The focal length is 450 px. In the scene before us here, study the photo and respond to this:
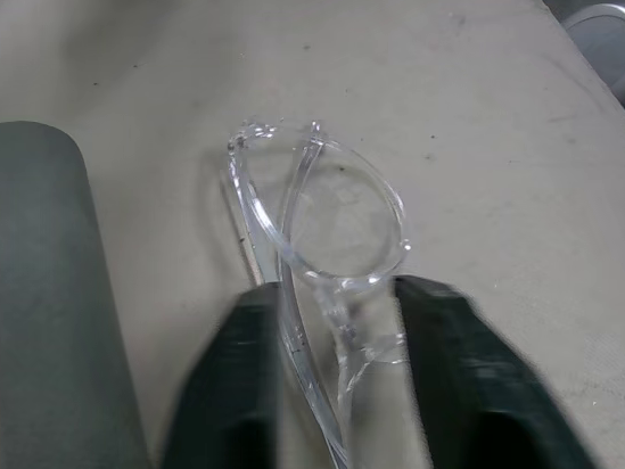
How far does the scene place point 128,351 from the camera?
0.371ft

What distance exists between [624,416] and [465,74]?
11.9 centimetres

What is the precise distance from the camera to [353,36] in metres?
0.175

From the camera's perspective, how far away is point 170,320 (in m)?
0.118

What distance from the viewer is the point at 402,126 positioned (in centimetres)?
15.5

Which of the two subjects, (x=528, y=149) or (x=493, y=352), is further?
(x=528, y=149)

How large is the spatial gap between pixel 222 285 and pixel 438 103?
9.9 cm

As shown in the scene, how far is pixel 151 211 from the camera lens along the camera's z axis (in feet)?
0.440

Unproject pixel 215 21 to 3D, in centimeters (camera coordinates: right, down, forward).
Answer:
(-3.9, -8.5, 17.8)

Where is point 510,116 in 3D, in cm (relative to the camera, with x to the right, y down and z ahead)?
(6.8, -4.1, 15.8)

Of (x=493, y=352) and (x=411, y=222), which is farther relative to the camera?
(x=411, y=222)

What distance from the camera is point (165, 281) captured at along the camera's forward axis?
0.405 feet

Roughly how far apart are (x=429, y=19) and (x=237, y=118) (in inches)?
3.52

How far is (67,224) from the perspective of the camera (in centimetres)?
10.9

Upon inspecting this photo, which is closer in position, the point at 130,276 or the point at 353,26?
the point at 130,276

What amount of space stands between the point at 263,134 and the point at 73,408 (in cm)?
9.8

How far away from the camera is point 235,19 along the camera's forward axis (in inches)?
7.03
